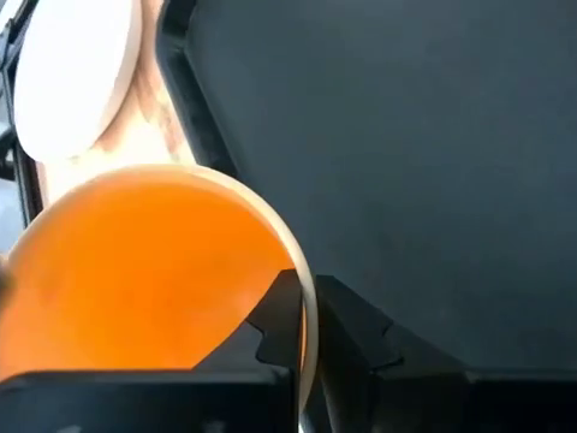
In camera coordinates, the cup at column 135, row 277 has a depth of fourteen centimetres.
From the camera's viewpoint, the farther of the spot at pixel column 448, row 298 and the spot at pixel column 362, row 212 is the spot at pixel column 362, row 212.
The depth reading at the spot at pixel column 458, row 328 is twenty-two centimetres.
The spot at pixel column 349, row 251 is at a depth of twenty-six centimetres.
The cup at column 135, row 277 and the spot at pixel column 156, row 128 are thirty centimetres apart.
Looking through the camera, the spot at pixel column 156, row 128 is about forty centimetres away.
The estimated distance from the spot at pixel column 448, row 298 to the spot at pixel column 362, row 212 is seven centimetres.
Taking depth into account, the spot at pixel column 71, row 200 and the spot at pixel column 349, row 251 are eighteen centimetres apart.
